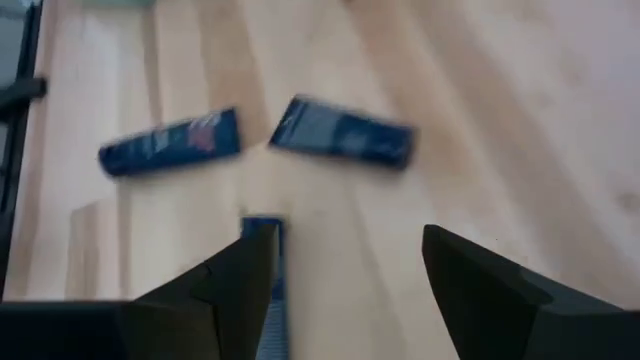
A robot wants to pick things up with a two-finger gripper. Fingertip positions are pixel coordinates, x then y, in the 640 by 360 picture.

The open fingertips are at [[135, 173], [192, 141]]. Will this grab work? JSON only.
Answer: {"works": false, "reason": "too_narrow"}

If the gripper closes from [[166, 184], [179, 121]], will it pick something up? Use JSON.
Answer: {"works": true}

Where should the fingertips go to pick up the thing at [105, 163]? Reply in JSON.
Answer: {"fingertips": [[164, 201], [176, 108]]}

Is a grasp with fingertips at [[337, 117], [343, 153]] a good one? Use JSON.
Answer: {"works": false, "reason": "too_narrow"}

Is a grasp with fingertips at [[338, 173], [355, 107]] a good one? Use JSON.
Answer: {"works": true}

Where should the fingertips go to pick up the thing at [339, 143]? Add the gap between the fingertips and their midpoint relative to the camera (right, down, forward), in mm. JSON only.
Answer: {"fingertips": [[323, 173], [352, 105]], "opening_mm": 56, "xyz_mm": [13, -30, 229]}

